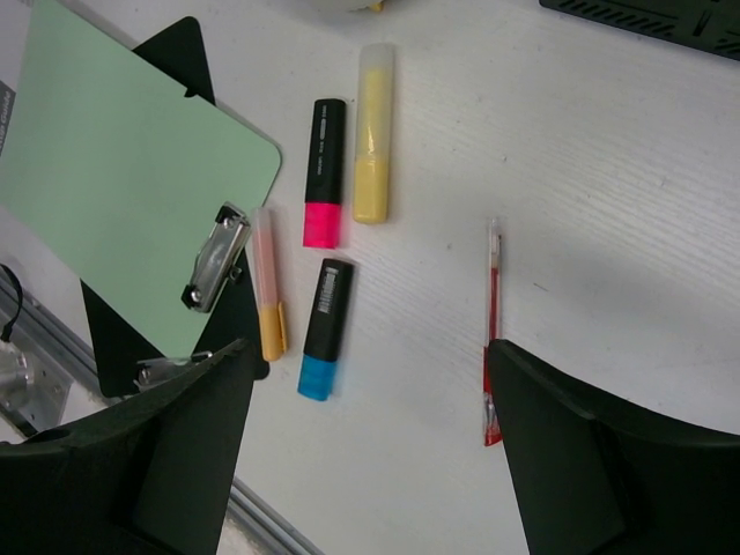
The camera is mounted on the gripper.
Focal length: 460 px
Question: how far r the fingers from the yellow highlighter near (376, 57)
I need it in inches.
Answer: 8.9

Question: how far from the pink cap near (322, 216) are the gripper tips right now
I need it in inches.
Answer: 7.5

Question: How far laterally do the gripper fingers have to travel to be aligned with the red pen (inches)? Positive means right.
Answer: 3.0

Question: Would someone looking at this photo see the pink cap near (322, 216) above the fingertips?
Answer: yes

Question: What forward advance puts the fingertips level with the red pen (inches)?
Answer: 4.8

